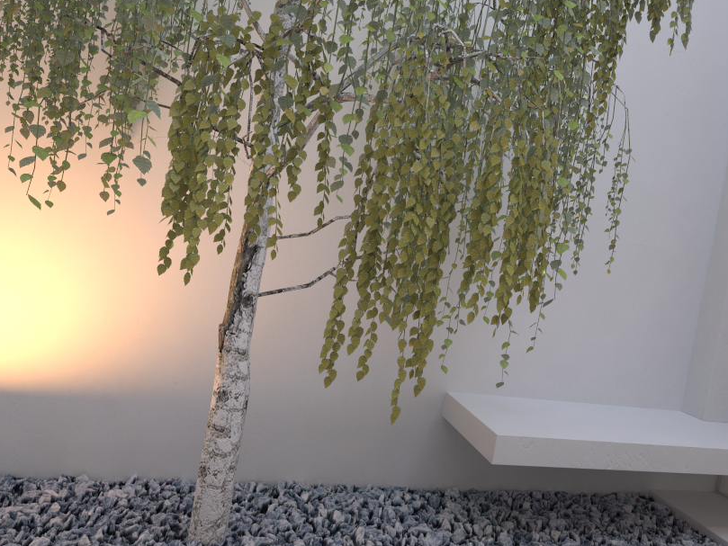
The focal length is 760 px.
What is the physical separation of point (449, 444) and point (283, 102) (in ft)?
6.38

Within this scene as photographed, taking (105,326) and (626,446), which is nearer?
(626,446)

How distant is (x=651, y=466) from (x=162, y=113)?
7.12 ft

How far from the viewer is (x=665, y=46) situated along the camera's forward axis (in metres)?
3.19

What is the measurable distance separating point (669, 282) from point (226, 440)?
6.63ft

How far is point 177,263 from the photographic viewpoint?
9.75 ft

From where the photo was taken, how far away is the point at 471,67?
175cm

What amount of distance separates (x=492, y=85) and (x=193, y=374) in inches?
61.6

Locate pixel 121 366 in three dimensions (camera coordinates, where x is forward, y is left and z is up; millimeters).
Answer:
(2971, 831, -338)

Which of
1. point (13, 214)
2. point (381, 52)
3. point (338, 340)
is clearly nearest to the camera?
point (338, 340)

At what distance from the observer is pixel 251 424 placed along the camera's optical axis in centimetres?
305

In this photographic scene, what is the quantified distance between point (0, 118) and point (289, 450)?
150 centimetres

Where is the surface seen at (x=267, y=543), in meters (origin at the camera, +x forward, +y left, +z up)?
(2.48, 0.28, -0.85)

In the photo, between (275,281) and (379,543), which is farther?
(275,281)

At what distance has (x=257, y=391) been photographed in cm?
304

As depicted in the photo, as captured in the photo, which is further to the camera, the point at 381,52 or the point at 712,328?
the point at 712,328

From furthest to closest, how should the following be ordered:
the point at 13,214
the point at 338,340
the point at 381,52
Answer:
the point at 13,214
the point at 381,52
the point at 338,340

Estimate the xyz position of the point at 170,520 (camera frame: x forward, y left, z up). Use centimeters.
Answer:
(263, 59, -80)

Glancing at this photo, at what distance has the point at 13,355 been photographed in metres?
2.92

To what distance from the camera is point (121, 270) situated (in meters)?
2.95

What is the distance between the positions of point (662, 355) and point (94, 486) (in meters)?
2.32

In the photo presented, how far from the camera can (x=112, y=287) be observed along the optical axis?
9.67 feet

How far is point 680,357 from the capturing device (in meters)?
3.31
